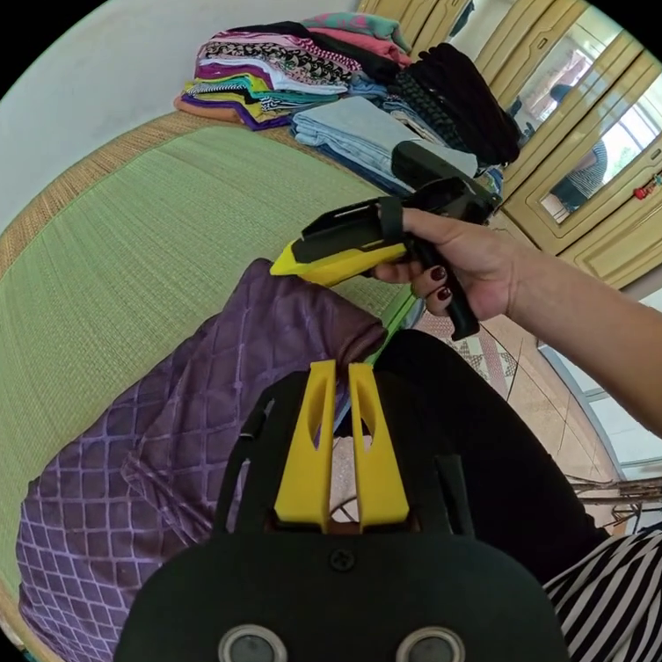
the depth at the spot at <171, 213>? Estimated at 479 mm.
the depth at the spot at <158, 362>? Estimated at 339 mm.
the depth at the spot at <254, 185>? Estimated at 556 mm.
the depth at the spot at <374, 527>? Estimated at 52 mm.
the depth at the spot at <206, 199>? Estimated at 512 mm.
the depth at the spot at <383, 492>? Estimated at 60 mm.
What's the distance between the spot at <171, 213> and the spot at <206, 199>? They're about 86 mm apart.
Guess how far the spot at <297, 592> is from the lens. Somewhere near 32 mm.
